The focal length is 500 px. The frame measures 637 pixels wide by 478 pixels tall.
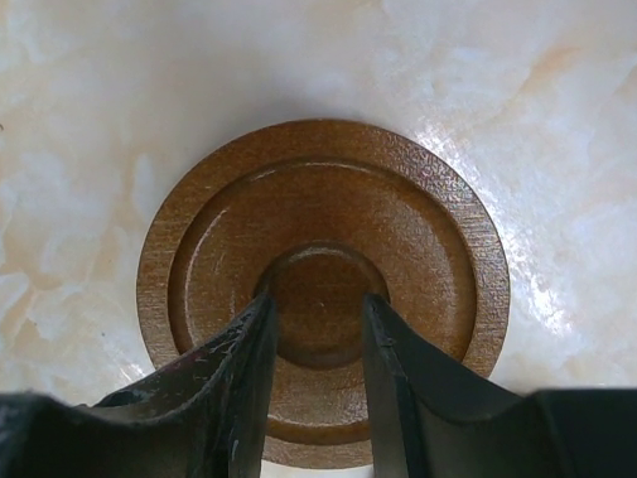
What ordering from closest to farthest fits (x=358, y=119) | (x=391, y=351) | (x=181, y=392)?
(x=181, y=392) < (x=391, y=351) < (x=358, y=119)

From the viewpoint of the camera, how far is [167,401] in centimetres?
7.1

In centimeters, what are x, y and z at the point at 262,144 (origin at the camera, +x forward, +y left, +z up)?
(14.1, 1.6, 2.7)

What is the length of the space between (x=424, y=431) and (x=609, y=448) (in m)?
0.033

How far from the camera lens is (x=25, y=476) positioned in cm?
3.2

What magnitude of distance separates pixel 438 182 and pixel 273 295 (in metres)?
0.061

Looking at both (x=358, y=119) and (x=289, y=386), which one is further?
(x=289, y=386)

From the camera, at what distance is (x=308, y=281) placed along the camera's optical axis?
154 mm

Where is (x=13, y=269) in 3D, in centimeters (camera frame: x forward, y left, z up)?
(15.8, 9.7, -1.0)

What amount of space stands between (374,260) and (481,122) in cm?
5.1

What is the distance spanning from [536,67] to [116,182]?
0.127 m

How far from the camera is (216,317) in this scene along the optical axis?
6.18 inches

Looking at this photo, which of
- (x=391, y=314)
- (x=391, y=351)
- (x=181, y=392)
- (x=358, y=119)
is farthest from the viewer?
(x=358, y=119)

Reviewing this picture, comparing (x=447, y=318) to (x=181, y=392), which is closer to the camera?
(x=181, y=392)

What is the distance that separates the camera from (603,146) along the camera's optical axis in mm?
143

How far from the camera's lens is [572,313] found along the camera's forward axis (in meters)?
0.155

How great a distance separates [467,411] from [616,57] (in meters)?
0.122

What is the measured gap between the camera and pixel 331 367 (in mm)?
162

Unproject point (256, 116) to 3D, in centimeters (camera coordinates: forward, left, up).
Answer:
(14.4, 1.8, 3.5)

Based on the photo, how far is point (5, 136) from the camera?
14.8 cm

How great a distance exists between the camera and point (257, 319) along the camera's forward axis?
4.68 inches

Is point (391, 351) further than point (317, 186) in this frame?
No

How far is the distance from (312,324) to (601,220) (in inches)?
3.73
